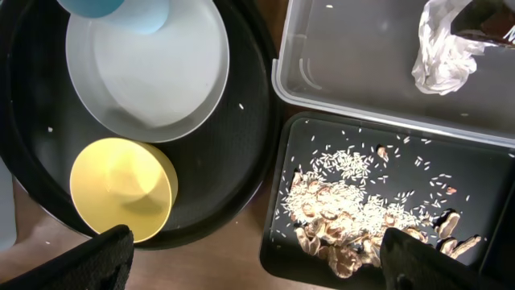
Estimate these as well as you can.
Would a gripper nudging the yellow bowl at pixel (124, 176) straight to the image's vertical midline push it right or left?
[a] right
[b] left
[a]
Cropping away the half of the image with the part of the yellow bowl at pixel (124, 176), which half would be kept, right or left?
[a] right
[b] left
[a]
